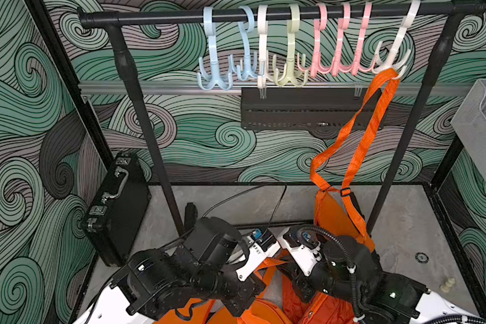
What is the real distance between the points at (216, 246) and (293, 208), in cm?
72.9
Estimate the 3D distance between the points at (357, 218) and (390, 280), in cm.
31.7
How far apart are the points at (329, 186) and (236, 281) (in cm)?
47.5
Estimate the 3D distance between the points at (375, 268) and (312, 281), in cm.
12.9
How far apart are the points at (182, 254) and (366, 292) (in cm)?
29.6
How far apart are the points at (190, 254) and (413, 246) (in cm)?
84.1
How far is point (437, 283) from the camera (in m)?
0.975
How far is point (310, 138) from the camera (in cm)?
114.5
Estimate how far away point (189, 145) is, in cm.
116.3
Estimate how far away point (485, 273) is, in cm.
102.0
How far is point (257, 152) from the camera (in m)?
1.187
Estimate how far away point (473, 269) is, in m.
1.068
